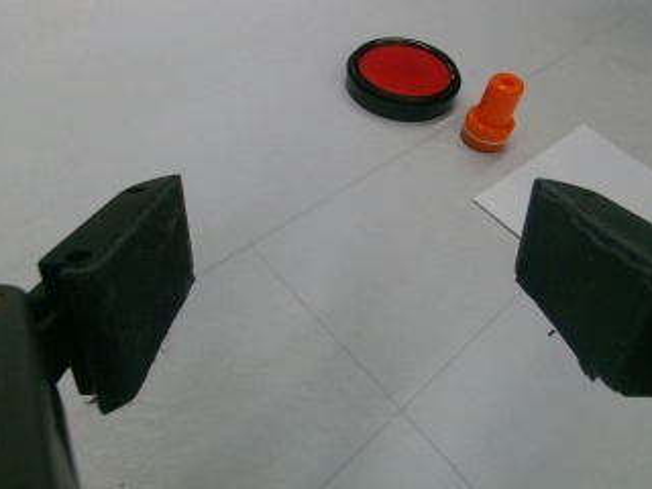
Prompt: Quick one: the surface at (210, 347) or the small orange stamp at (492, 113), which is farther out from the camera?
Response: The small orange stamp at (492, 113).

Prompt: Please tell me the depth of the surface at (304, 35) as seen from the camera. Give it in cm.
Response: 30 cm.

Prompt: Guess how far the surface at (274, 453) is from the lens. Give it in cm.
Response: 14 cm.

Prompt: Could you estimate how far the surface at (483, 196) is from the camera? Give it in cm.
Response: 22 cm.

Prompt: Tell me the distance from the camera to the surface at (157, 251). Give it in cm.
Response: 9 cm.

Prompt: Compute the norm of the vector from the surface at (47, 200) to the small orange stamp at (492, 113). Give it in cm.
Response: 22 cm.

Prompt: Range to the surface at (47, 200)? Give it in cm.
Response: 20 cm.

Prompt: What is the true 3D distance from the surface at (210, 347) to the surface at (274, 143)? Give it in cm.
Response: 12 cm.

